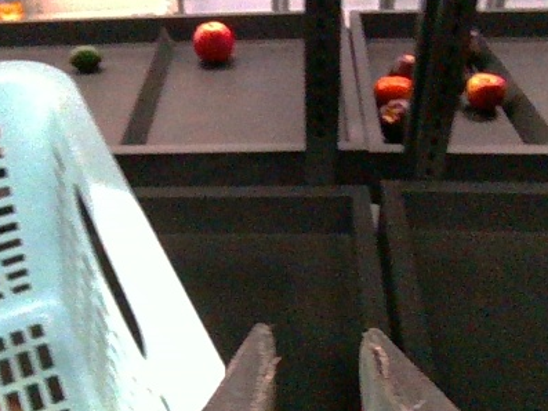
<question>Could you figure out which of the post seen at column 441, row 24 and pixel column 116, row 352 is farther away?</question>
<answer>The more distant is the post seen at column 441, row 24.</answer>
